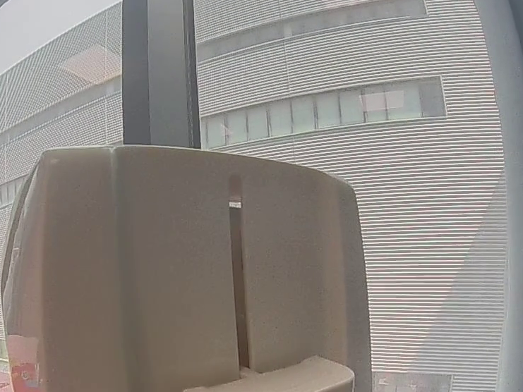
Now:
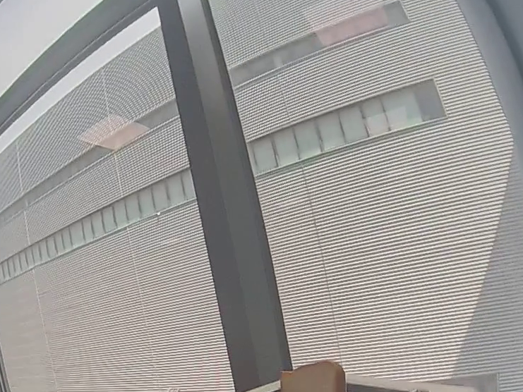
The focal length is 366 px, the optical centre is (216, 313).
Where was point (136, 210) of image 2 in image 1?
[68, 110]
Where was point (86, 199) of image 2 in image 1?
[24, 101]
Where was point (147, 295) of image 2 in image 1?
hidden
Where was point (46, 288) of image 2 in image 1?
out of view
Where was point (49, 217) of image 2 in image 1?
out of view
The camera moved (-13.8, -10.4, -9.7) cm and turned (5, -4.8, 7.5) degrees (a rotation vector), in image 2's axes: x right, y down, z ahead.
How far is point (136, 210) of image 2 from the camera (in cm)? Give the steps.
Same point in image 1: (68, 110)
Lens distortion: too large to triangulate
Depth by eye ≈ 97.4 cm
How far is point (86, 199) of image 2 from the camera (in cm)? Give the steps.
Same point in image 1: (24, 101)
Lens distortion: too large to triangulate
Depth by eye ≈ 108.5 cm
